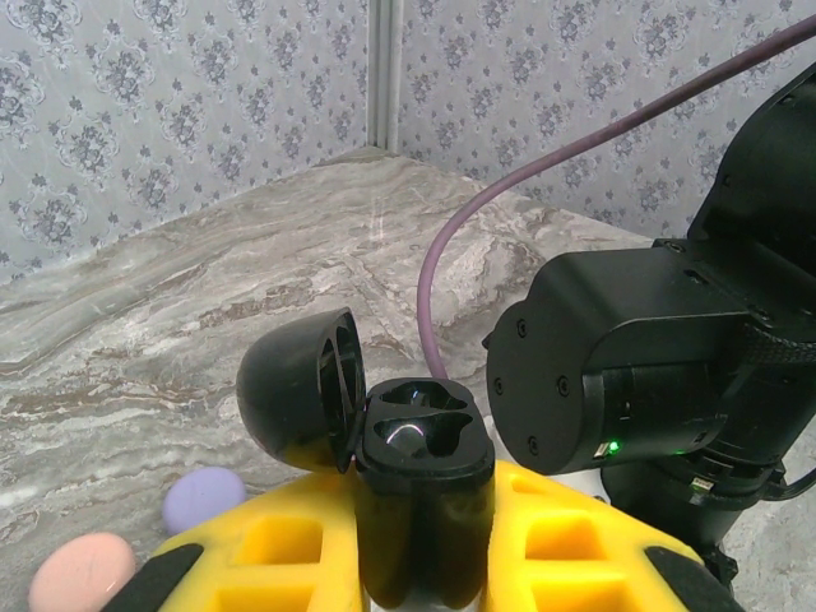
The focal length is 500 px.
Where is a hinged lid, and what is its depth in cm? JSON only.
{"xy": [296, 395], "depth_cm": 6.6}
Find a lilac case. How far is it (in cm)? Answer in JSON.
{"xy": [204, 497], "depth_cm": 30.9}
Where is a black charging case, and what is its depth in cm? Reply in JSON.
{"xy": [423, 440], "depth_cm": 7.8}
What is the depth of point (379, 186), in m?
0.741
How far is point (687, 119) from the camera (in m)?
0.638
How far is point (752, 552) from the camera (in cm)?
32.4
